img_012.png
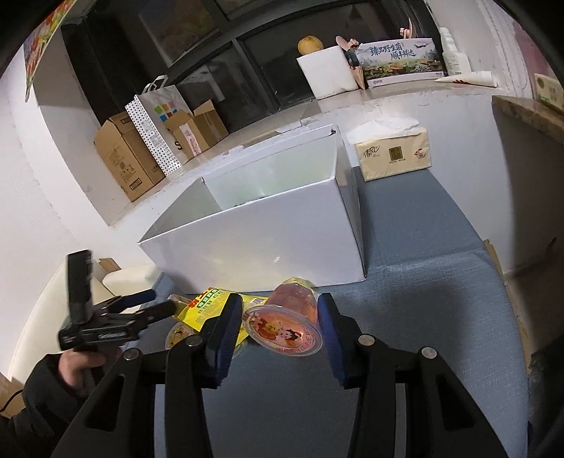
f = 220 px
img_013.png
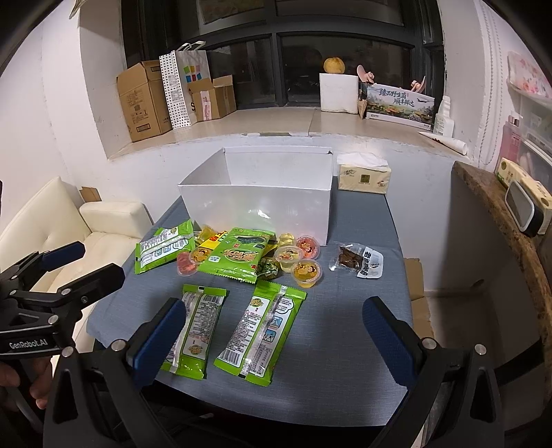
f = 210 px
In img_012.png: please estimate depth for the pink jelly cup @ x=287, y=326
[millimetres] 106
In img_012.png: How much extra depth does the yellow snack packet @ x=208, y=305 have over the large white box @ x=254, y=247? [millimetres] 32
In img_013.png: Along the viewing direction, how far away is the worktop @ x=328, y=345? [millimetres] 253
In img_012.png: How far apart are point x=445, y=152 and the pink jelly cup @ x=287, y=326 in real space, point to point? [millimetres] 491
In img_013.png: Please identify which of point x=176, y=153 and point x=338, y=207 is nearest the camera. point x=338, y=207
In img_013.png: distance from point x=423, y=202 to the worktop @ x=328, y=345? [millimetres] 583
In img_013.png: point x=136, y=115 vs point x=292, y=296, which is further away point x=136, y=115
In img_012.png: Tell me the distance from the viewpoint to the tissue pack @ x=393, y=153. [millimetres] 301
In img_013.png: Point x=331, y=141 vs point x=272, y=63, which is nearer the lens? point x=331, y=141
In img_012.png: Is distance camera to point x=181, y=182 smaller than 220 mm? no
